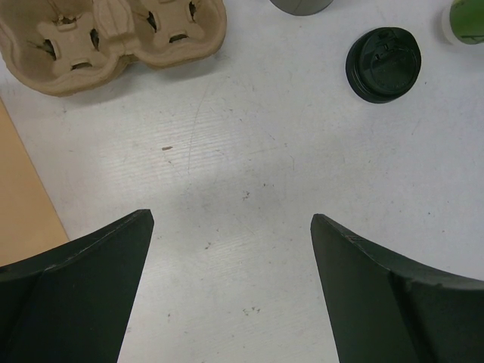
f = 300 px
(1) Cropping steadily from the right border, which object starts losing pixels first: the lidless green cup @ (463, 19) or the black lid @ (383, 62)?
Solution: the lidless green cup
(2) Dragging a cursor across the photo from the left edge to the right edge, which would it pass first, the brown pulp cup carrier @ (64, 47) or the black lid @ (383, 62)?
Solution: the brown pulp cup carrier
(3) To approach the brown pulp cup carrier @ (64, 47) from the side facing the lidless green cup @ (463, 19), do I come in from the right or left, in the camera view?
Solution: right
